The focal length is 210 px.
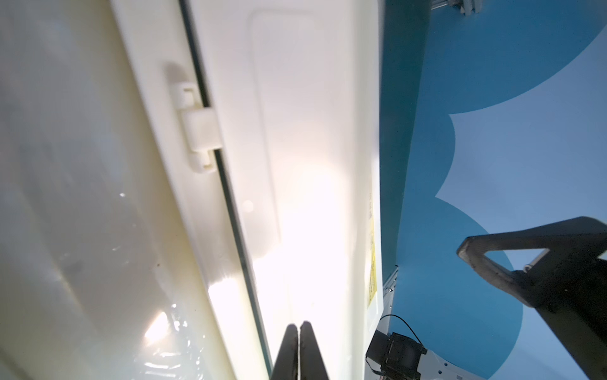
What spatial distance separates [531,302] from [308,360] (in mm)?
182

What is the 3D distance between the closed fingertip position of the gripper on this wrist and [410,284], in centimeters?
71.2

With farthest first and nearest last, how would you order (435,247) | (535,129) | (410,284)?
(410,284) → (435,247) → (535,129)

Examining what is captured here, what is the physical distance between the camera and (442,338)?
664 millimetres

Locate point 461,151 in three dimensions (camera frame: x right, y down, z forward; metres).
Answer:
(0.405, -0.124, 0.531)

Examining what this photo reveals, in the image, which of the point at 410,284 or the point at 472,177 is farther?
the point at 410,284

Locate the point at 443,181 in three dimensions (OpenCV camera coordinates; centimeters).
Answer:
(38.3, -5.6, 56.7)

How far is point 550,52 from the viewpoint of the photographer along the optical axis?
41.9 centimetres

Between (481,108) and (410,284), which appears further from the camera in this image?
(410,284)

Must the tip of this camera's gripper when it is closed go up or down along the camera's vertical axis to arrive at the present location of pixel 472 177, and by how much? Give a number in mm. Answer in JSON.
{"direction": "up", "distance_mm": 112}

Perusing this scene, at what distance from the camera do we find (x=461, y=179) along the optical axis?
1.785 ft

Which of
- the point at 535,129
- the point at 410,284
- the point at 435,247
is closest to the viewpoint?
the point at 535,129

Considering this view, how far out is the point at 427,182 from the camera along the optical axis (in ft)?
1.925

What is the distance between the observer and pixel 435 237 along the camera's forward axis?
1.987 feet

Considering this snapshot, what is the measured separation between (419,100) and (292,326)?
64.1 centimetres

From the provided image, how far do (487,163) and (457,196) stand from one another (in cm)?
9.5

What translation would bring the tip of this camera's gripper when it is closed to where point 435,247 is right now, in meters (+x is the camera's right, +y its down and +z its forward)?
(0.391, 0.067, 0.517)

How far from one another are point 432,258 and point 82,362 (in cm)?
72.3

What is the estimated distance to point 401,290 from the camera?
70.7 cm

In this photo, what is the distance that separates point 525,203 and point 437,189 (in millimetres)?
172

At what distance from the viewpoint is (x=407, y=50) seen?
438mm

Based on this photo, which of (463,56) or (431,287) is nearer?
(463,56)

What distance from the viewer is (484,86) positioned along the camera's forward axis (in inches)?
18.96

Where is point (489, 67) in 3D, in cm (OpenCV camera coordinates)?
(42.1, -28.4, 47.1)

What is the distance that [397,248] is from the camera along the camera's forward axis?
67.7 centimetres

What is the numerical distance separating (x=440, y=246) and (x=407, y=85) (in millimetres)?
415
